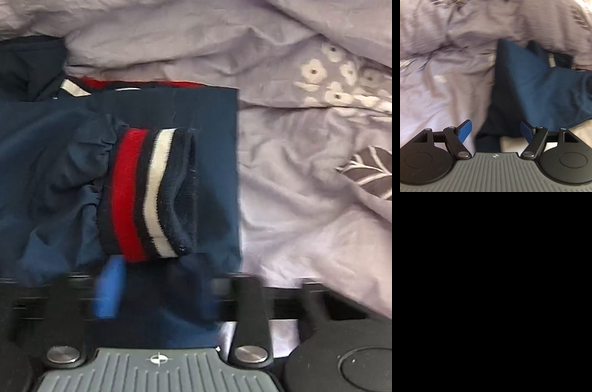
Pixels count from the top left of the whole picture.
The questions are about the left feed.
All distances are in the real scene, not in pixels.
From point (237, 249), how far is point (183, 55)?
0.599 ft

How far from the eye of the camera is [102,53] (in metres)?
0.26

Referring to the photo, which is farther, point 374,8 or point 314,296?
point 374,8

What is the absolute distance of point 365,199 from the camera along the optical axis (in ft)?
0.74

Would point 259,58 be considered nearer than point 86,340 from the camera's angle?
No

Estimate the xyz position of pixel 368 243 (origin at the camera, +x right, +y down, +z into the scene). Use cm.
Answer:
(12.8, 3.5, 20.8)

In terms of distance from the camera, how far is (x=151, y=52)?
26.6 centimetres

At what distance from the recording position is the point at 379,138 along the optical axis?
0.24m

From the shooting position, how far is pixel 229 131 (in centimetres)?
22.9

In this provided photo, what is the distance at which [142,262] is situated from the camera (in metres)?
0.16

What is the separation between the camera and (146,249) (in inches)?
6.08

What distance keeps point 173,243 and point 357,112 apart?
20.7 centimetres

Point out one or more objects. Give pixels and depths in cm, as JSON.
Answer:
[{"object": "rumpled lilac duvet", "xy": [323, 211], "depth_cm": 23.7}]

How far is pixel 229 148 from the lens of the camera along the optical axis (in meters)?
0.22

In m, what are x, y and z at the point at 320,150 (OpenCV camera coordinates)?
(0.108, -0.038, 0.258)

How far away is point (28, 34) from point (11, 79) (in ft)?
0.15

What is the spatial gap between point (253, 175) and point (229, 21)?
0.462ft

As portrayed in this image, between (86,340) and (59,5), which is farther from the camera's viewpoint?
(59,5)
